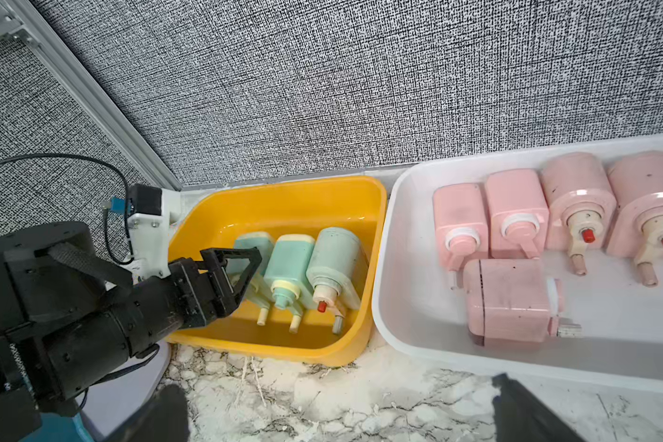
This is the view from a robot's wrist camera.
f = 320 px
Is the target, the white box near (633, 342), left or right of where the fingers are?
Right
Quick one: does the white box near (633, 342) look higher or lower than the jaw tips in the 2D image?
Higher
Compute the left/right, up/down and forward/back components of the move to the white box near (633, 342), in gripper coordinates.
Right 26.8 cm; down 13.1 cm; forward 15.4 cm
